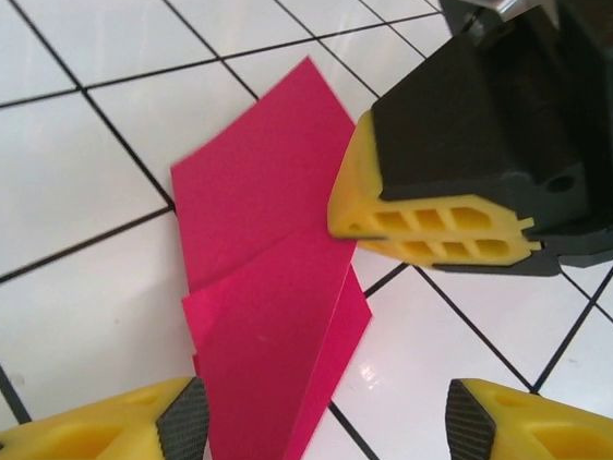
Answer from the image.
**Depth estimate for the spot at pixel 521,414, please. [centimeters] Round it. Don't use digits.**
Seven centimetres.

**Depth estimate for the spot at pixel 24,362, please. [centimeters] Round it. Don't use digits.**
Seventeen centimetres.

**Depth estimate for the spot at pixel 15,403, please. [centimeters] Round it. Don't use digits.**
Sixteen centimetres.

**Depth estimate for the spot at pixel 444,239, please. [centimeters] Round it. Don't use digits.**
Thirteen centimetres.

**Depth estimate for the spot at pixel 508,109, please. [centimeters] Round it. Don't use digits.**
Eleven centimetres.

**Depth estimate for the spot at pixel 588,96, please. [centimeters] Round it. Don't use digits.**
Nine centimetres.

